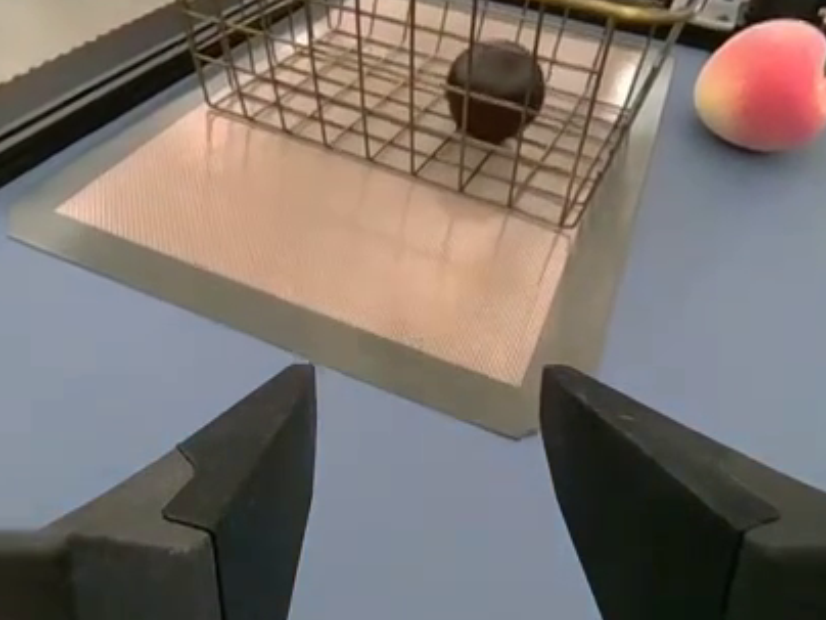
Side to side, the width of the ball at column 495, row 70 is about 5.7cm.
